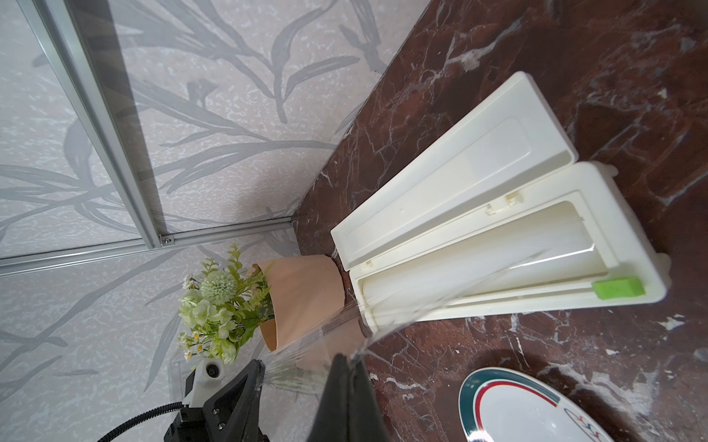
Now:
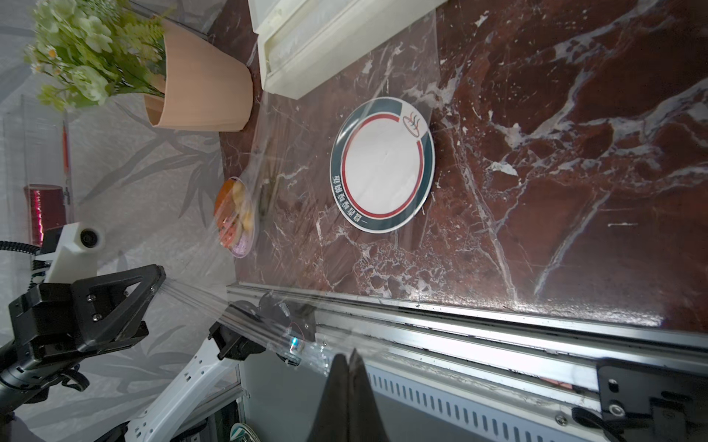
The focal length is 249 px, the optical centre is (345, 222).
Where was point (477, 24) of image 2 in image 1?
[668, 329]
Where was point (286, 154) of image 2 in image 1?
[393, 360]
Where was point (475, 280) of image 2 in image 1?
out of view
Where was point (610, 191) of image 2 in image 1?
out of view
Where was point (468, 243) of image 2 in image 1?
out of view
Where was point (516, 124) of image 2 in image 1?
out of view
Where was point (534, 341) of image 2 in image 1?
out of view
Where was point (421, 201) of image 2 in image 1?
out of view
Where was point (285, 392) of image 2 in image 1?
out of view
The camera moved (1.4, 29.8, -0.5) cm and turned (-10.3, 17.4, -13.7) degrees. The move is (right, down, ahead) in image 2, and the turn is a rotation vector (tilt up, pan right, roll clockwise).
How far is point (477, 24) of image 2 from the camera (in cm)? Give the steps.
In image 1: (668, 329)
Lens distortion: small, but non-square pixels can throw off triangulation
Depth by eye ≈ 28.3 cm
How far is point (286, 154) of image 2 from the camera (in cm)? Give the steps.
In image 1: (393, 360)
Lens distortion: small, but non-square pixels can throw off triangulation
Depth by eye ≈ 53.4 cm
